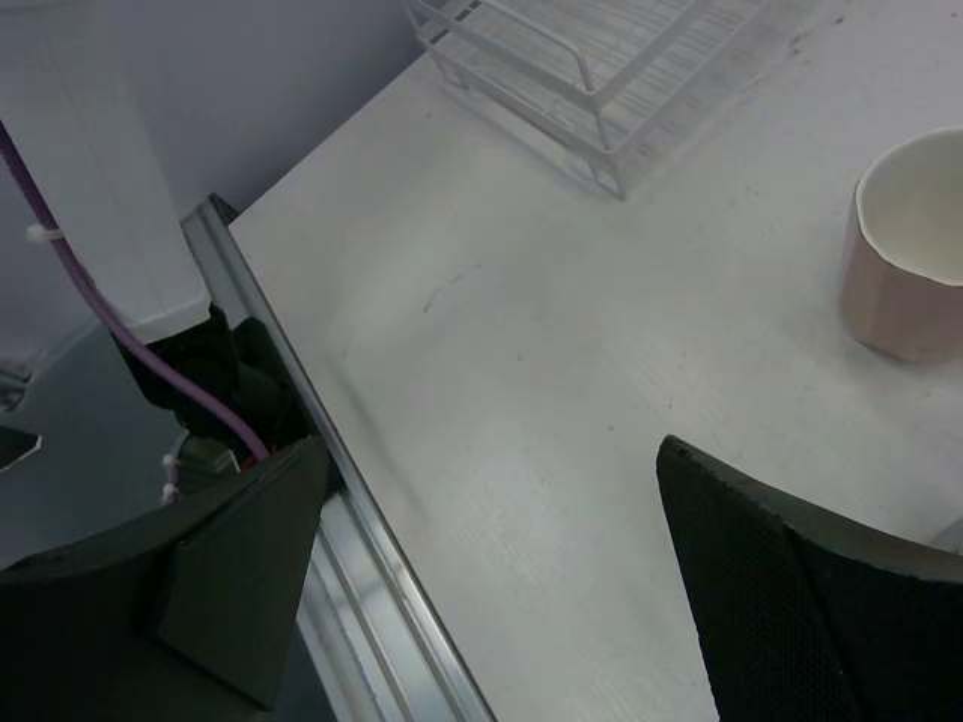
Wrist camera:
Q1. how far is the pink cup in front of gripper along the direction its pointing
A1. Roughly 15.6 cm ahead of the tips.

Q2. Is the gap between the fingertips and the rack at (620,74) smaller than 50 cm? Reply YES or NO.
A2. YES

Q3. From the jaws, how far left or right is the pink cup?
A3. 19.9 cm right, roughly.

